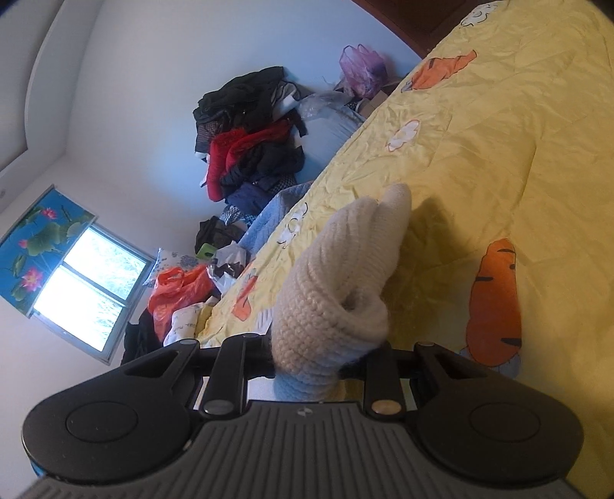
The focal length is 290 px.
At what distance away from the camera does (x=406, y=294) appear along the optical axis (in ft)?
0.742

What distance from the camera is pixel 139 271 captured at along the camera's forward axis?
2.374 metres

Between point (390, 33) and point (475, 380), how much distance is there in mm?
2251

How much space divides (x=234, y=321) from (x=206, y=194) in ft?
7.473

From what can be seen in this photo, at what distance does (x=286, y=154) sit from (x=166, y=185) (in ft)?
5.179

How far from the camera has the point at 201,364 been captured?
83 mm

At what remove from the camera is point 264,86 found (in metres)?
1.704

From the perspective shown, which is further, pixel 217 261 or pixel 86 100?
pixel 86 100

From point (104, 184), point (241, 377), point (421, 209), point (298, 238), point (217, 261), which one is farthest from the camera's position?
point (104, 184)

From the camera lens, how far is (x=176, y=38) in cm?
157.7

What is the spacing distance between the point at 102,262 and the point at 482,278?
9.199 feet

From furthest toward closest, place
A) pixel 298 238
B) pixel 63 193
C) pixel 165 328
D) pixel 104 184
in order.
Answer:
pixel 104 184
pixel 63 193
pixel 165 328
pixel 298 238

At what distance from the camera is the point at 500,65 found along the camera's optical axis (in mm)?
222

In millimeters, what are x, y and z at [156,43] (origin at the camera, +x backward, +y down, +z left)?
(-1580, -1719, 1182)

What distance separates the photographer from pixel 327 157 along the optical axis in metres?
1.581

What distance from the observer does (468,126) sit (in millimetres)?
244

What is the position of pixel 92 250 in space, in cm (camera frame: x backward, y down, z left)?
(-214.7, -6.4, 197.3)

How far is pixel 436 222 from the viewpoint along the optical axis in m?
0.235

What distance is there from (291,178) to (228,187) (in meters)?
0.394

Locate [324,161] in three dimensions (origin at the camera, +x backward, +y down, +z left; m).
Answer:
(-1.593, -0.555, -0.121)

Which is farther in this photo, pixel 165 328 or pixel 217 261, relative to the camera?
pixel 165 328

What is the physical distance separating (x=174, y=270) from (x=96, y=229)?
6.436ft

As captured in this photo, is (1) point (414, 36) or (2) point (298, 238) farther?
(1) point (414, 36)
